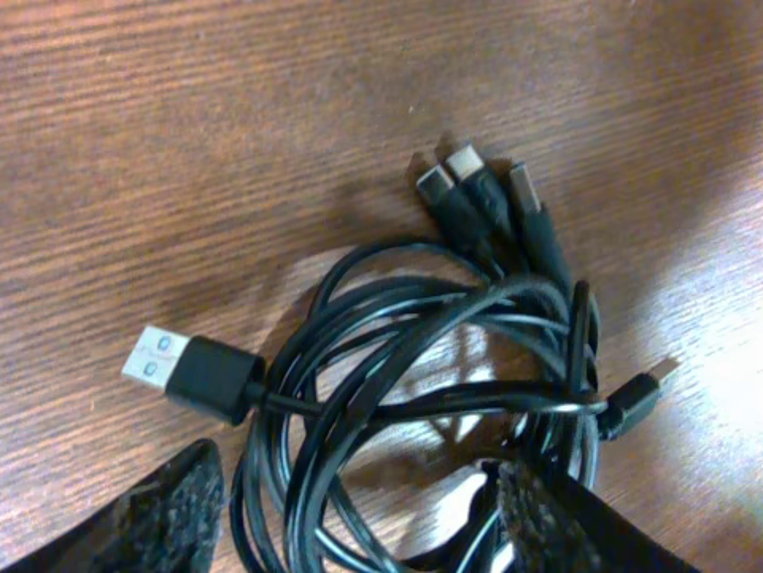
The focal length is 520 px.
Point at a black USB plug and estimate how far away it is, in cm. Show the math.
Position in the image: (202, 371)
Edges: (181, 400), (208, 339)
Span in the image = sqrt((208 - 181)**2 + (400 - 339)**2) = 67 px
Real span ~ 1.4 cm
Depth = focal length * real span / span in the image = 520 * 1.4 / 67 = 10.9 cm
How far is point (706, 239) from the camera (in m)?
0.181
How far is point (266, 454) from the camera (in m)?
0.122
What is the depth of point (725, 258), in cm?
18.7
